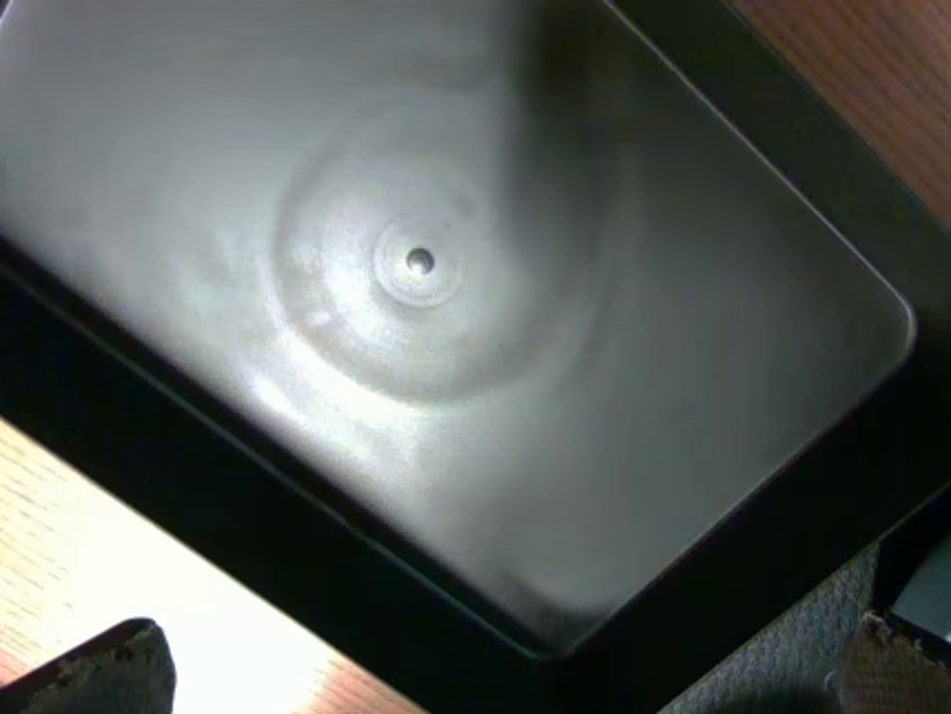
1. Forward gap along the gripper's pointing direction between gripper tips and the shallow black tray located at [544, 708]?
about 9.8 centimeters
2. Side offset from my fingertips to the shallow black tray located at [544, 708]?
right by 1.2 centimeters
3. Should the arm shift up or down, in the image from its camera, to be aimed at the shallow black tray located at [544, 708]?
down
